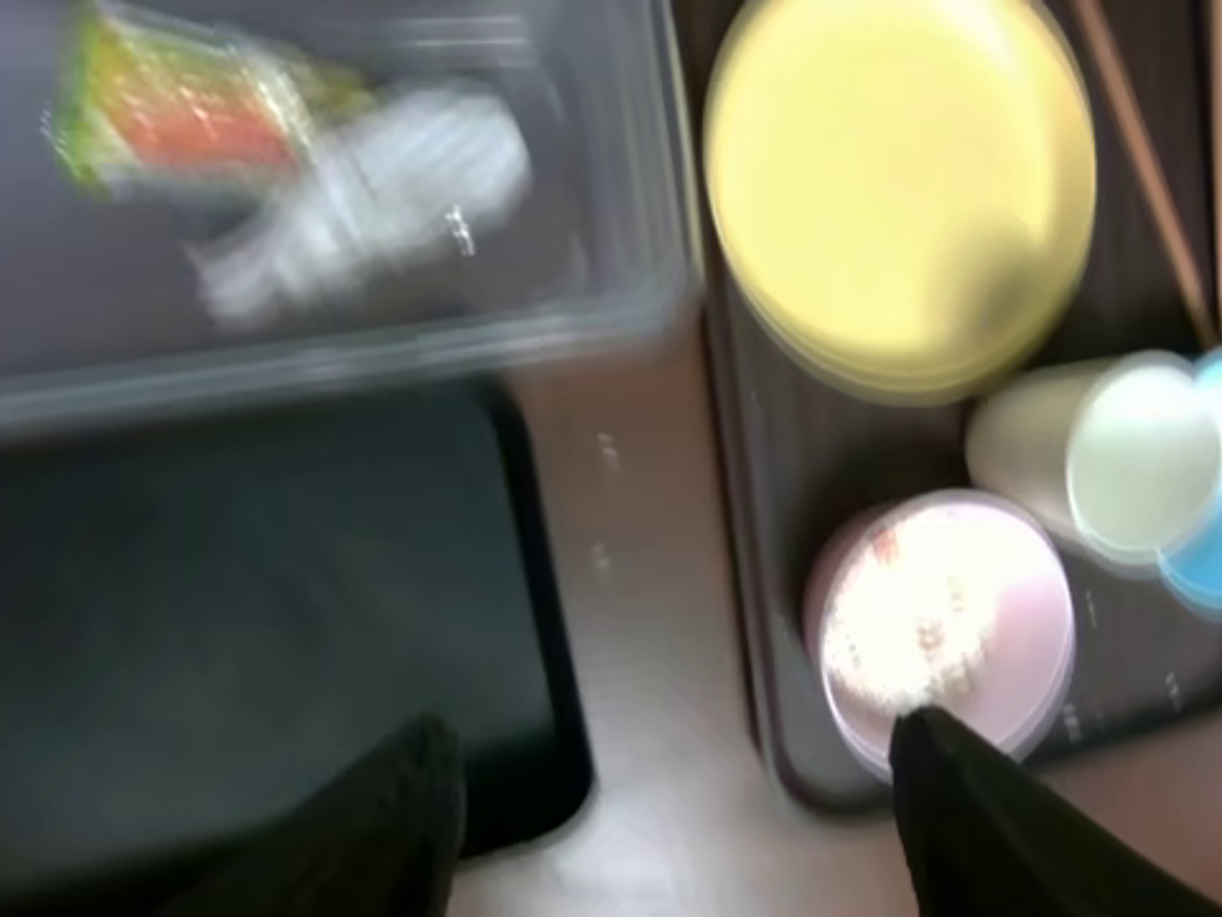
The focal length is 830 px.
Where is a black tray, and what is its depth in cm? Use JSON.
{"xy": [166, 607], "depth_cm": 31.3}
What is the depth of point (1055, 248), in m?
0.378
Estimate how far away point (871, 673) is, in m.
0.373
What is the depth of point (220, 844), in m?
0.325
